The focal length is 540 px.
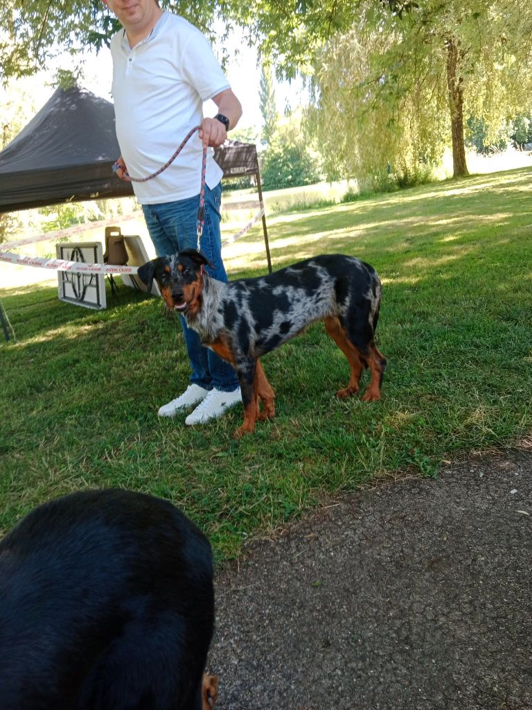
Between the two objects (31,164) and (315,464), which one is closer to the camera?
(315,464)

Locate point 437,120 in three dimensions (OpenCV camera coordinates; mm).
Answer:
(6066, -8297, 19281)

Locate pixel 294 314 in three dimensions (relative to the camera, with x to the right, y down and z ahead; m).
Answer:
(0.20, -0.29, 3.96)

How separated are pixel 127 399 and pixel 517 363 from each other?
10.6 feet

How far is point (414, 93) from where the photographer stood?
14078mm

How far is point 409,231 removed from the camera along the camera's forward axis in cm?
1195

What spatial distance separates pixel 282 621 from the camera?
7.22 ft

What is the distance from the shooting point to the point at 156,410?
4.52 metres

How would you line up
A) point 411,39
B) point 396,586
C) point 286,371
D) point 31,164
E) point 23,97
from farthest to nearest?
point 23,97
point 31,164
point 411,39
point 286,371
point 396,586

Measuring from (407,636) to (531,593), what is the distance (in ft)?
1.76

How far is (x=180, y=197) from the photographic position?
3.77m

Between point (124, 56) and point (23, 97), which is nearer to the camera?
point (124, 56)

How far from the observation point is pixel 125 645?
47.2 inches

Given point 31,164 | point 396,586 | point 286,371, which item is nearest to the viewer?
point 396,586

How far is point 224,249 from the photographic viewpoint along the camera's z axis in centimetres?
1677

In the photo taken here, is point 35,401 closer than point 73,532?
No

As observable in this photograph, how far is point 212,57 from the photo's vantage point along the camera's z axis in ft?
11.4

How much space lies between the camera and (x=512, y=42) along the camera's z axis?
10.1 metres

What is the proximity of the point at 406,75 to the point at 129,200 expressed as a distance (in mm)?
23246

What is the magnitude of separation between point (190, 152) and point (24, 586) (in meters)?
3.11

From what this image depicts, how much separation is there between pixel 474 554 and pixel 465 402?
1.42m

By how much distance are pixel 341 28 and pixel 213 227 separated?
5193 mm

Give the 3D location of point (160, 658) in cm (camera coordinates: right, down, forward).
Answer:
(-24, 68, 121)
